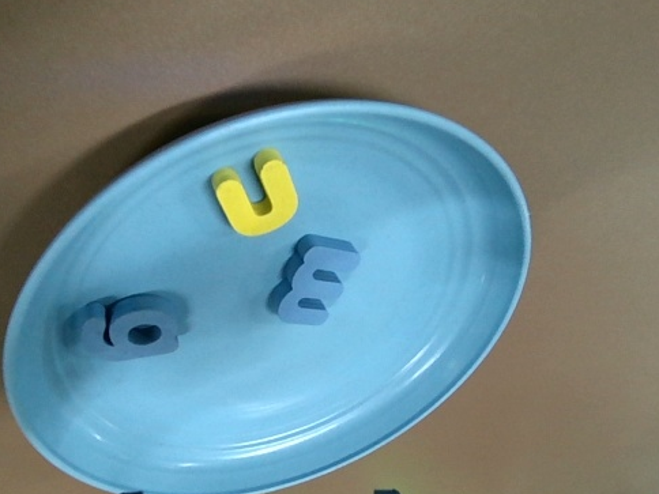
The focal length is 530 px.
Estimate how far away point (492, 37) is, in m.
0.161
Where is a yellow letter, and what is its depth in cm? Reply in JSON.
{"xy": [256, 222], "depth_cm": 16.7}
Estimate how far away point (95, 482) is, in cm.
21.0
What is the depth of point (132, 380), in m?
0.206
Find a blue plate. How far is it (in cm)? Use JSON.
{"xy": [415, 343], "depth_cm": 24.4}
